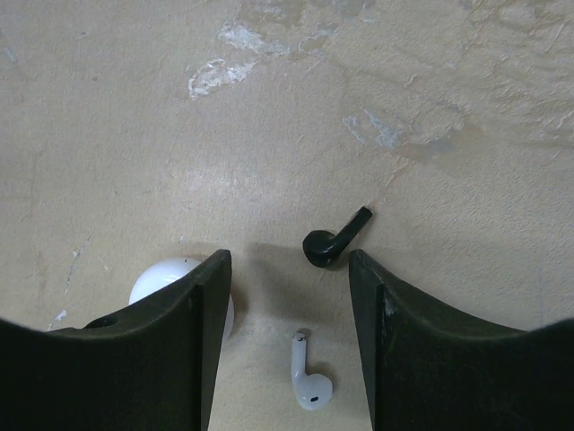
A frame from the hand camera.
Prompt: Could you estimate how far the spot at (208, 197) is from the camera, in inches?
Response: 6.5

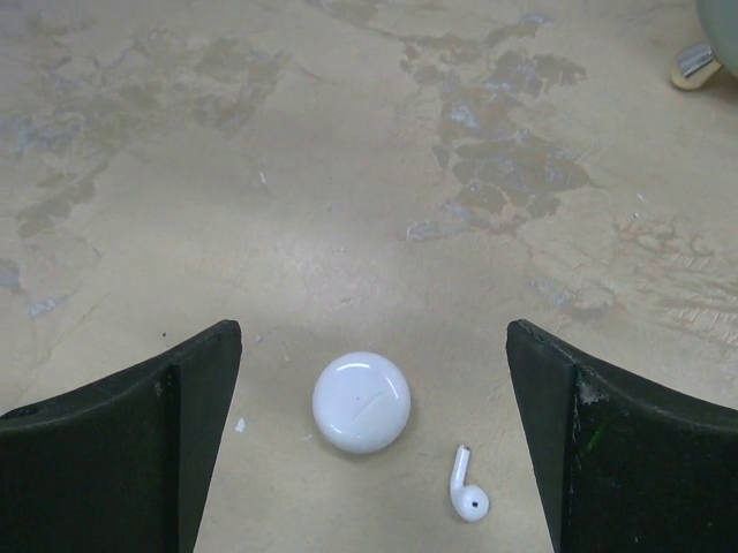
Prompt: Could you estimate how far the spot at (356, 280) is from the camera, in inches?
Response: 10.5

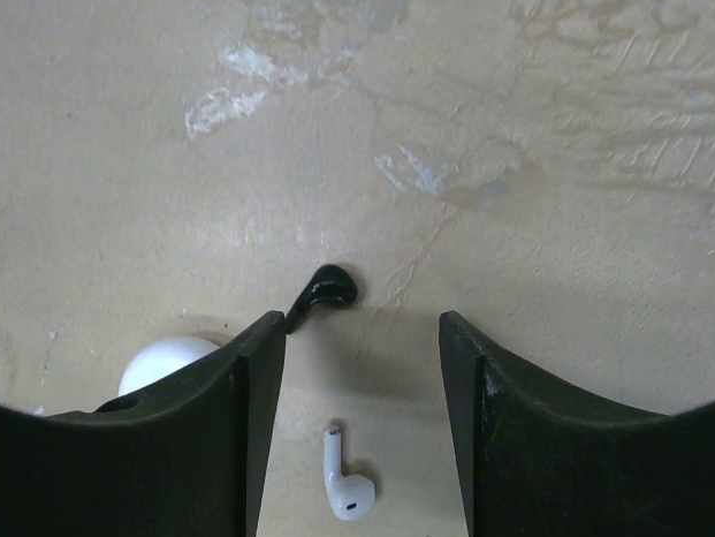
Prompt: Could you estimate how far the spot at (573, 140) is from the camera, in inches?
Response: 5.6

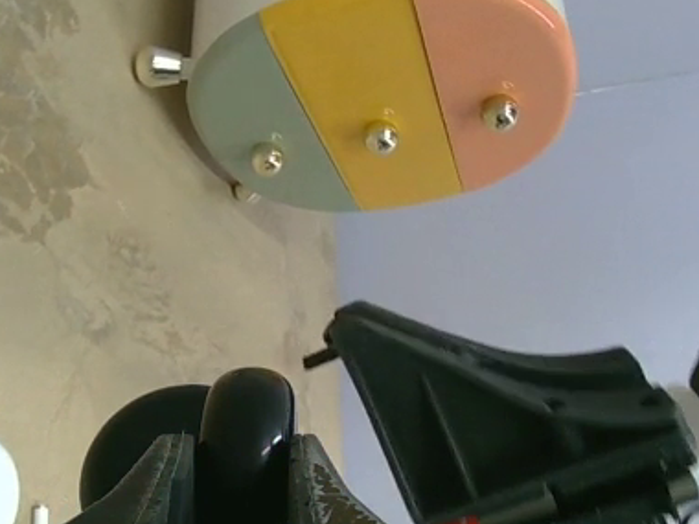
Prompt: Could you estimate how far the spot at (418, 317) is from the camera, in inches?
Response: 33.0

